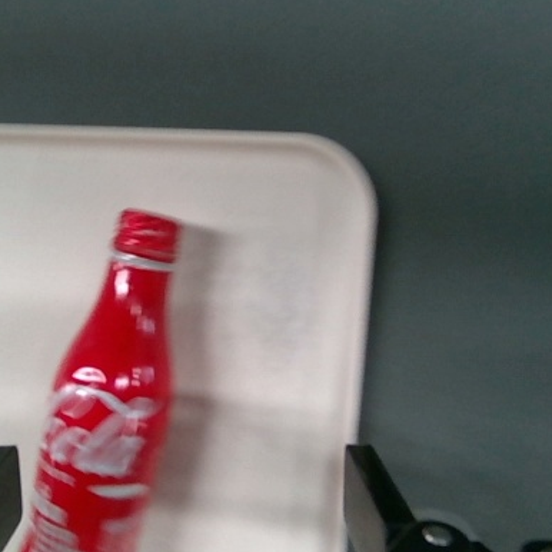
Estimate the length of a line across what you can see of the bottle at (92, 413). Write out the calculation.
Physical span ≈ 5.0 cm
Endpoints: (52, 405), (166, 429)
Span in the image = √((166 − 52)² + (429 − 405)²) = 116 px
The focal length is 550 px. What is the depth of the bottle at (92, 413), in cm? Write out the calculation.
Depth = focal length × physical span ÷ span in the image = 550 × 5.0 ÷ 116 = 23.7 cm
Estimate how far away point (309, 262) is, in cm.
25.8
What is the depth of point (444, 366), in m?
0.246
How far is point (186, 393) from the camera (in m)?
0.266
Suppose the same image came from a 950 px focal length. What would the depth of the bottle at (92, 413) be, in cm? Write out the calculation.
Depth = focal length × physical span ÷ span in the image = 950 × 5.0 ÷ 116 = 40.9 cm
